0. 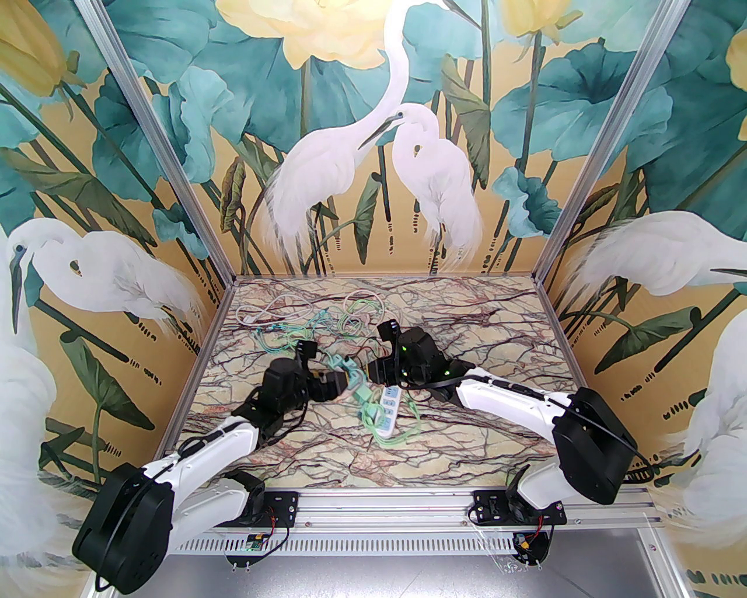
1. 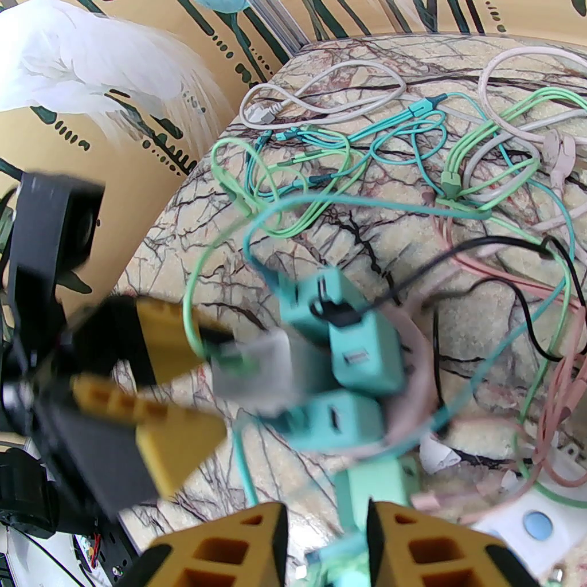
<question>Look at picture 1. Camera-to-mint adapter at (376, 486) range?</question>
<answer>roughly 18.8 cm</answer>
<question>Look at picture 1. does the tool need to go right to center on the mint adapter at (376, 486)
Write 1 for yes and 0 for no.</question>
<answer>1</answer>
